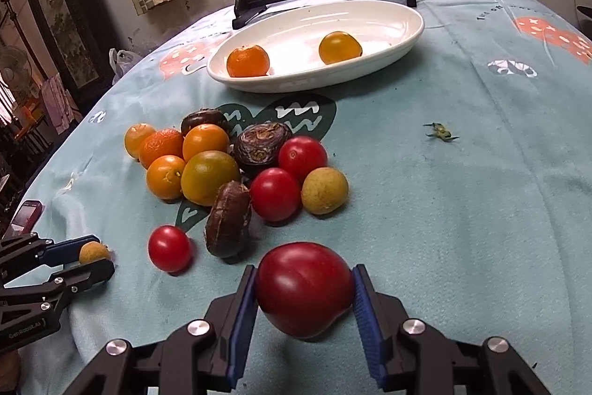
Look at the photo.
- Which is more compact in actual size, the red tomato seen at (304, 288) or the small yellow fruit seen at (325, 189)? Format: JSON
- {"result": "small yellow fruit"}
- With respect to the picture, does the red tomato seen at (304, 288) head down or up to reach the white oval plate seen at (387, 28)? Format: JSON
- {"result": "up"}
- For the small yellow fruit seen at (325, 189) to reach the white oval plate seen at (387, 28), which vertical direction in the image does it need to move? Format: JSON
- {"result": "up"}
- With respect to the camera, is the small yellow fruit seen at (325, 189) moved farther or closer when it's brought to the white oval plate seen at (387, 28)? Format: JSON
- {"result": "farther"}
- Should the white oval plate seen at (387, 28) be slid right or left to be centred horizontally, assuming the camera doesn't move? Format: JSON
- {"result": "left"}
